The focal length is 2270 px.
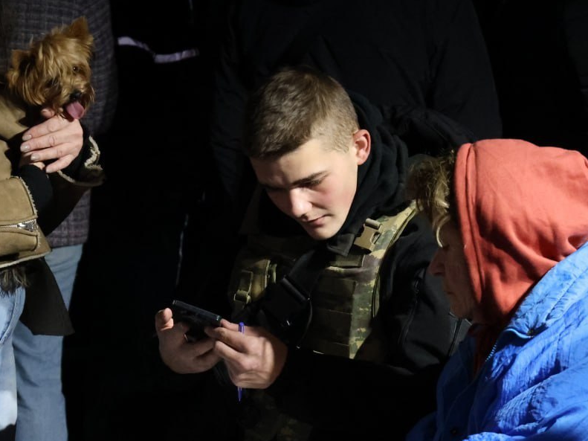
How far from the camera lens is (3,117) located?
6.00m

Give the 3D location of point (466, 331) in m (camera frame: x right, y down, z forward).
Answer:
(0.42, 0.27, 5.47)

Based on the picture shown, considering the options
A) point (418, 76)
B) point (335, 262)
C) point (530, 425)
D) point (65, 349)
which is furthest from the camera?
point (65, 349)

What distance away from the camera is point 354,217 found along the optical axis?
549 centimetres

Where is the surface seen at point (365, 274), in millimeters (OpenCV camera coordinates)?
(171, 130, 5442)

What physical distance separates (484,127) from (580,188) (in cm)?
234

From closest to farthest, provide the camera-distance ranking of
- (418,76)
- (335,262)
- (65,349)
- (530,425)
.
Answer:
(530,425), (335,262), (418,76), (65,349)

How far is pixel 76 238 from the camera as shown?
7368 millimetres

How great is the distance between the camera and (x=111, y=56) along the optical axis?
741 cm

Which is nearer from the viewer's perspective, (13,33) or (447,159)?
(447,159)

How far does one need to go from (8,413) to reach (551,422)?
8.76 ft

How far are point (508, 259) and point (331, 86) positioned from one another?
138cm

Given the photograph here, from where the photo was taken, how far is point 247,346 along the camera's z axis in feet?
17.2

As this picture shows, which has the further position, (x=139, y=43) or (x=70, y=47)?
(x=139, y=43)

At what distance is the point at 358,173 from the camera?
18.2ft

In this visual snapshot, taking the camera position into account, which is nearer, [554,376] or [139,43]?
[554,376]

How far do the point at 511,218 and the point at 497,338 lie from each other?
29 centimetres

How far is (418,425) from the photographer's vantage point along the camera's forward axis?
5183 millimetres

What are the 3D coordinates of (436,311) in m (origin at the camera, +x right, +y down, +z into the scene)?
(0.34, 0.21, 5.33)

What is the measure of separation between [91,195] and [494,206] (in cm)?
411

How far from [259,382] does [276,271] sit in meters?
0.53

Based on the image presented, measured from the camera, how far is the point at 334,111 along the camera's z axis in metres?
5.54

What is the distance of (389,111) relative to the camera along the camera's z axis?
625 centimetres
